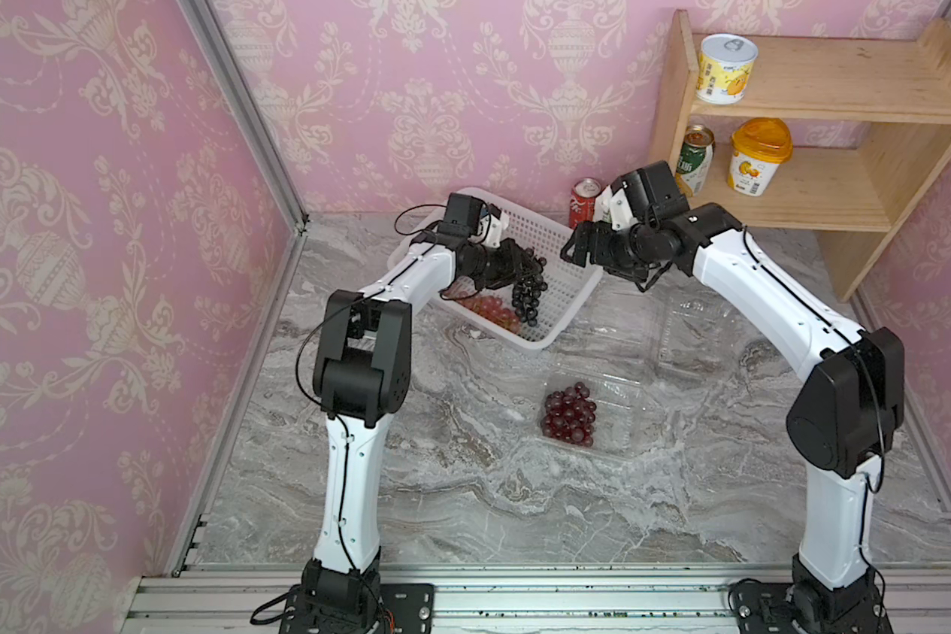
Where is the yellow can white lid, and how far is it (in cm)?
(725, 63), 72.8 cm
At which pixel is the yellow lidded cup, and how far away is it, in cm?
(759, 145), 89.6 cm
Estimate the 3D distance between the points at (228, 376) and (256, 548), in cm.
32.7
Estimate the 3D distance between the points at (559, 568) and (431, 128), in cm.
80.0
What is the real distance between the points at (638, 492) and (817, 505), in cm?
30.4
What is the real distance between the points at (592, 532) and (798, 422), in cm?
40.3
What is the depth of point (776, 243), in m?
1.19
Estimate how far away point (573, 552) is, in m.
0.81
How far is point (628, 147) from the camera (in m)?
1.08
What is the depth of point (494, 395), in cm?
96.0
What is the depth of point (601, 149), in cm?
111.4
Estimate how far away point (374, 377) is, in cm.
60.5
